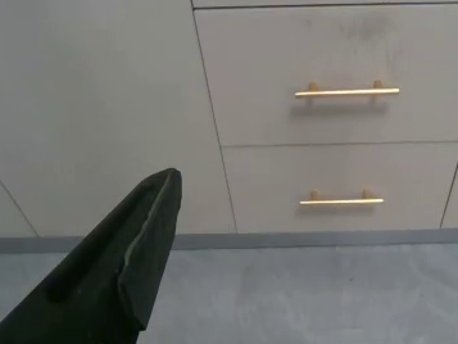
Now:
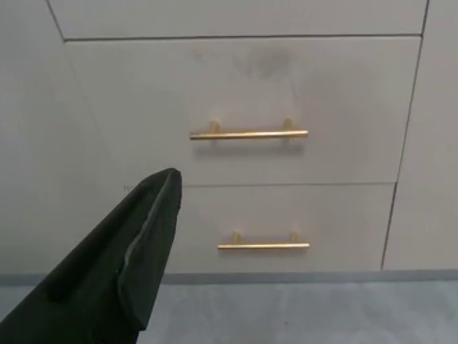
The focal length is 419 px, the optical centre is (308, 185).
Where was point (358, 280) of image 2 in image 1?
[414, 241]
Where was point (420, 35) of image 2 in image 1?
out of view
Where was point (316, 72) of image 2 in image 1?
[408, 37]
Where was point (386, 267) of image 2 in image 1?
[445, 225]
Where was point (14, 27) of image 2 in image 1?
out of view
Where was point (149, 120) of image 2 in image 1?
[254, 81]
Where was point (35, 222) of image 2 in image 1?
[130, 183]
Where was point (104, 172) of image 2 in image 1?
[204, 133]
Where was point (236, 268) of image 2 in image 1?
[304, 230]
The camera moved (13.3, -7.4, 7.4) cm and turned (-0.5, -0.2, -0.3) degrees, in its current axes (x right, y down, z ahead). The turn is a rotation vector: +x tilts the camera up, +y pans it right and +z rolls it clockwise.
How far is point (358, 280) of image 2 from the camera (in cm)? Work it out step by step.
Same point in image 1: (414, 241)
Lens distortion: small
Without the rotation = (414, 241) rotated by (0.5, 0.2, 0.3) degrees = (415, 238)
Shift in x = 415 - 358 = 57 px
Pixels from centre = 415 - 308 = 107 px
Depth = (focal length · move right - pixels from centre · move ahead) / shift = (419 · 13.3 - 107 · 7.4) / 57 = (5572.7 - 791.8) / 57 = 4780.9 / 57 = 83.9 cm
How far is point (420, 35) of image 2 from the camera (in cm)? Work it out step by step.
Same point in image 1: out of view, so can't triangulate
Estimated depth ≈ 47.9 cm
